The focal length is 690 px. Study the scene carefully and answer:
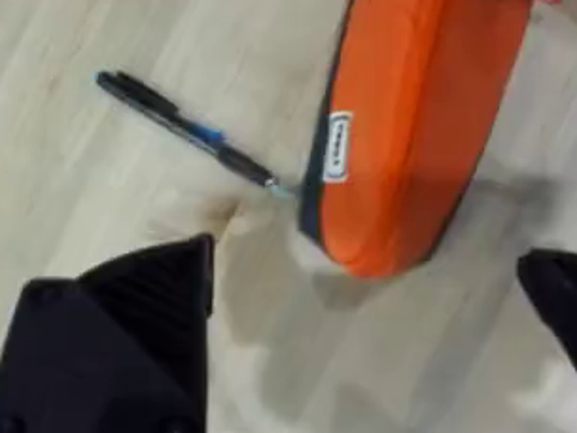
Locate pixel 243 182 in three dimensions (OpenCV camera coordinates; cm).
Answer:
(-2.8, -2.0, 41.2)

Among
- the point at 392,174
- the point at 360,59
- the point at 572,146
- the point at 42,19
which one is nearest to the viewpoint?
the point at 392,174

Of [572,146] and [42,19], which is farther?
[42,19]

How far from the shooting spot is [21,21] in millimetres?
428

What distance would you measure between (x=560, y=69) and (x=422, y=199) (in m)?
0.121

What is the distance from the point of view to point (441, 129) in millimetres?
339

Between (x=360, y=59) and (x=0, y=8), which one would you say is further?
(x=0, y=8)

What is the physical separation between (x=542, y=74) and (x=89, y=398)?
338mm

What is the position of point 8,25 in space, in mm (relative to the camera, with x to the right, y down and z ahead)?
(-182, -124, 429)

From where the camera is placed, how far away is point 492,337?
396 millimetres

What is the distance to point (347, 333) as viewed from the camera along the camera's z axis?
404 millimetres

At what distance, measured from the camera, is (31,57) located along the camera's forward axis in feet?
1.401

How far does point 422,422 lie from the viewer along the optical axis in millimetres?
400

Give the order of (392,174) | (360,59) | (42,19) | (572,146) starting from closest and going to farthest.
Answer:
(392,174) < (360,59) < (572,146) < (42,19)

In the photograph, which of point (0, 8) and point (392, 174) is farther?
point (0, 8)

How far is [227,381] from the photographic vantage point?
1.352 feet

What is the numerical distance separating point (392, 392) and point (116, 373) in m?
0.292

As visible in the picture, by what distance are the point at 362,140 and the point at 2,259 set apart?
9.65 inches

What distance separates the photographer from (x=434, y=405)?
1.308 feet

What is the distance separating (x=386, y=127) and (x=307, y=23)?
114mm

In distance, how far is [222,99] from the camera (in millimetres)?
413

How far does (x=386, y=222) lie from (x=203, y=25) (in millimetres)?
174

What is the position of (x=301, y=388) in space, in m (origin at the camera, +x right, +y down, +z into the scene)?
(0.007, 0.100, 0.407)
